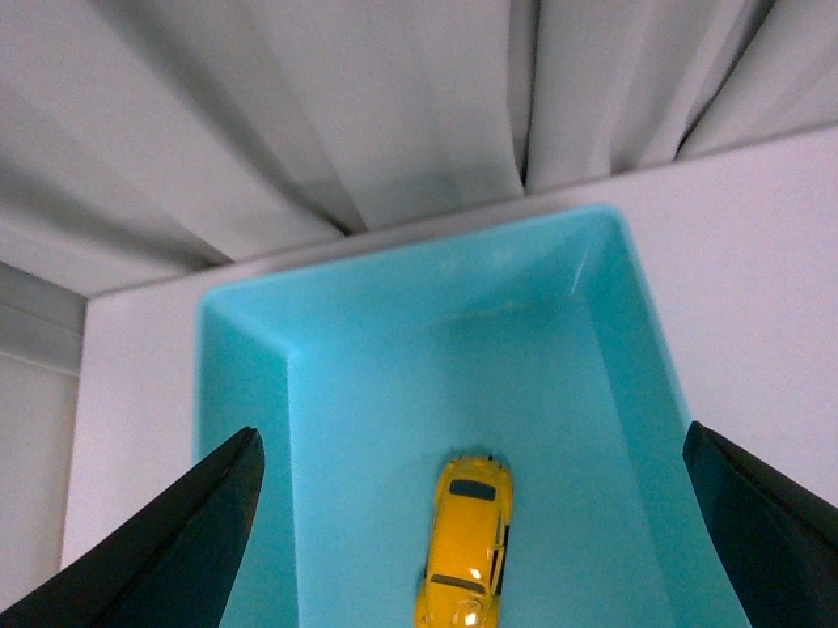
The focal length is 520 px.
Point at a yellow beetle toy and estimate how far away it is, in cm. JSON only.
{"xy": [470, 539], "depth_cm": 28.6}
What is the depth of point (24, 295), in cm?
38.6
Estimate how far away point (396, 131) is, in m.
0.285
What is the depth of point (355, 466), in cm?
35.7
